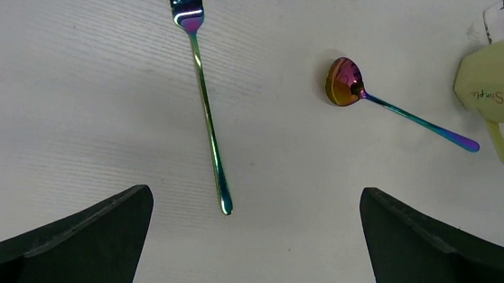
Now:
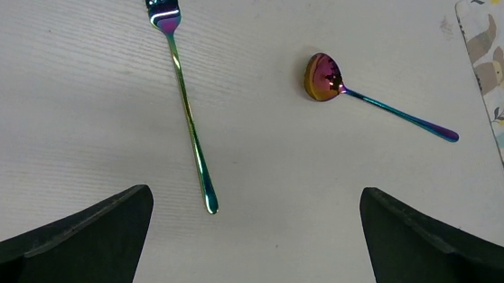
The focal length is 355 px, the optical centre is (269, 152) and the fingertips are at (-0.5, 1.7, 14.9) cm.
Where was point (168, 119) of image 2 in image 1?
[187, 118]
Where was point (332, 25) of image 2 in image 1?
[356, 29]
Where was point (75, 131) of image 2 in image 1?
[94, 127]
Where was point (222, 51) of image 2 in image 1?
[244, 52]
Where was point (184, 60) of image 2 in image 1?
[206, 59]
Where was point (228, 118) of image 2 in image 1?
[246, 120]
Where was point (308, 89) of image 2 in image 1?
[329, 94]
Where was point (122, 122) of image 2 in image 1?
[141, 120]
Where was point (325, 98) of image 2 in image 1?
[346, 102]
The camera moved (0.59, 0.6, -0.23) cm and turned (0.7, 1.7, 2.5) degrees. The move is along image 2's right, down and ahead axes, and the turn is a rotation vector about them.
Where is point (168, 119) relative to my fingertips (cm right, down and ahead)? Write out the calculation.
In image 1: (187, 118)
Lens distortion: small
With the camera's turn undone = (187, 118) rotated by (-0.7, -1.7, -2.5) degrees = (175, 126)
Parallax in x = 175 - 168 = 7 px, too small to triangulate
Depth by eye ≈ 28.1 cm
Right of the camera = (x - centre x) * depth / focal length = (168 - 269) * 28.1 / 355 = -8.0 cm
Down from the camera = (y - centre y) * depth / focal length = (119 - 152) * 28.1 / 355 = -2.6 cm
Offset = (right, down, depth) - fingertips = (-8.0, -2.6, 28.1) - (-0.5, 1.7, 14.9) = (-7.5, -4.3, 13.2) cm
Between the fingers? no
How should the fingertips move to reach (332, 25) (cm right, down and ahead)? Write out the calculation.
In image 1: (356, 29)
Lens distortion: small
With the camera's turn undone = (356, 29) rotated by (-0.7, -1.7, -2.5) degrees = (339, 31)
Parallax in x = 339 - 332 = 7 px, too small to triangulate
Depth by eye ≈ 31.1 cm
Right of the camera = (x - centre x) * depth / focal length = (332 - 269) * 31.1 / 355 = 5.5 cm
Down from the camera = (y - centre y) * depth / focal length = (25 - 152) * 31.1 / 355 = -11.1 cm
Offset = (right, down, depth) - fingertips = (5.5, -11.1, 31.1) - (-0.5, 1.7, 14.9) = (6.0, -12.8, 16.2) cm
Between the fingers? no
